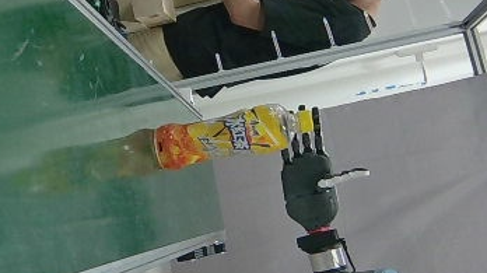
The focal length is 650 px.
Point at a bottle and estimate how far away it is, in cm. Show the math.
Location: (263, 129)
Endpoints: (229, 115), (236, 154)
Apparent span = sqrt((236 - 229)**2 + (154 - 115)**2) = 40 px
Real span ~ 6.2 cm
Depth = focal length * real span / apparent span = 650 * 6.2 / 40 = 100.8 cm
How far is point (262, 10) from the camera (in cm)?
191.9
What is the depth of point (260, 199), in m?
1.706
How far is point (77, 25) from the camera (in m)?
0.638
